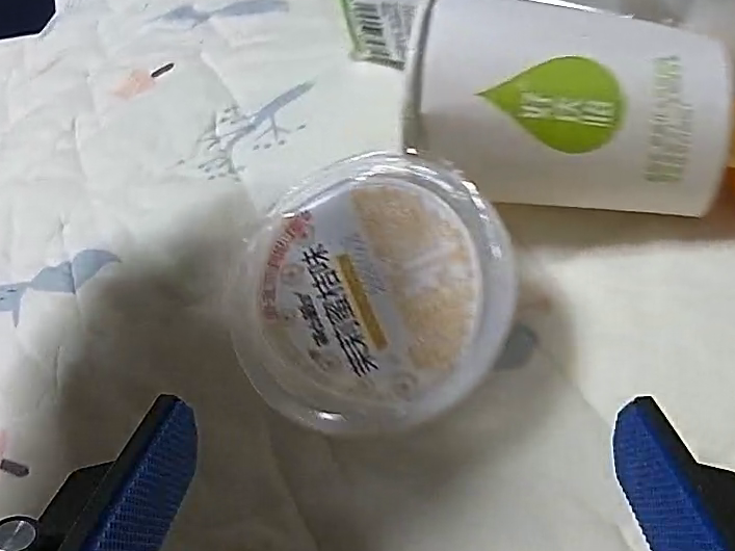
In a 1x2 grid whose cells are indexed by decreasing x, which cell contains the tipped paper cup, column 1 or column 0? Answer: Column 0.
Poking the tipped paper cup so it moves away from the image's vertical centre line: left or right side? Answer: Left.
